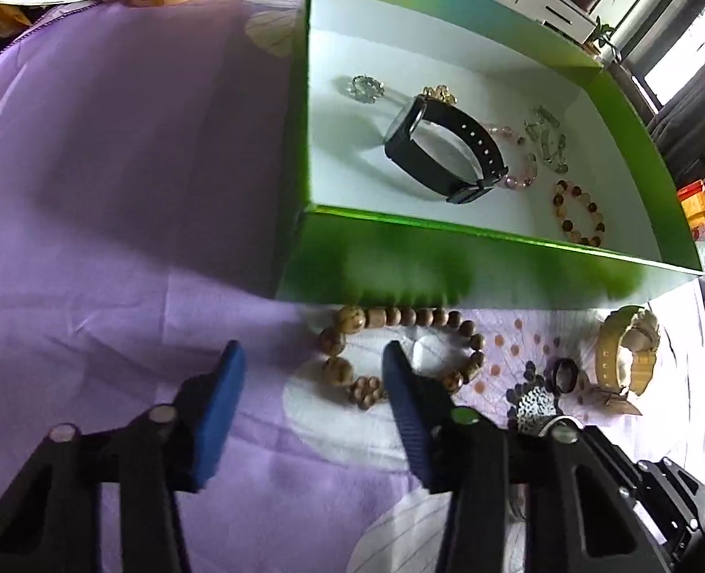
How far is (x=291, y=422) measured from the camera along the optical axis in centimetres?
12.5

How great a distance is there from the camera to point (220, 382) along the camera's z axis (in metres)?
0.090

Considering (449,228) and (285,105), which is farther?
(285,105)

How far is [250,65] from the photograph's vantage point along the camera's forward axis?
175 mm

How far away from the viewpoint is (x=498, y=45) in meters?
0.212

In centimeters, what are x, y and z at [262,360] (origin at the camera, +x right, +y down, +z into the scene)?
(-3.4, 2.9, 12.9)

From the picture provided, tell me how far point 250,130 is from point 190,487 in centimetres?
16.0

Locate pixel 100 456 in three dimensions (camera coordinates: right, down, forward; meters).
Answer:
(-0.058, 0.043, 0.060)

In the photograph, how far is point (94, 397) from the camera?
0.102 meters

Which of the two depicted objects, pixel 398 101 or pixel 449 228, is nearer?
pixel 449 228

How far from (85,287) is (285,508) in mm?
120

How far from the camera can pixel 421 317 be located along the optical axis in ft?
0.496

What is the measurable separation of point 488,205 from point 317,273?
0.129m

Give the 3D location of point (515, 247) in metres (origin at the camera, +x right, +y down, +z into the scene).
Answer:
(0.047, -0.010, 0.092)

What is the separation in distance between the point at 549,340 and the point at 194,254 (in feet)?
0.619

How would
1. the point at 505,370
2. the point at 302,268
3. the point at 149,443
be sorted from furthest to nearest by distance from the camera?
the point at 505,370
the point at 302,268
the point at 149,443

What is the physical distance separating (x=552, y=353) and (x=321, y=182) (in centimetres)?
15.8

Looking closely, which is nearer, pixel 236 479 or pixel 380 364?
pixel 236 479

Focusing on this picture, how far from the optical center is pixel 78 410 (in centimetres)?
9.8

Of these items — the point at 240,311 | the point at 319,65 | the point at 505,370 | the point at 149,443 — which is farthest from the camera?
the point at 319,65

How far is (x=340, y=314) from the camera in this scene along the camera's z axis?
0.139 meters

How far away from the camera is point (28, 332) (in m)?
0.098

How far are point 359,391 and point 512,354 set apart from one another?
8.7 cm
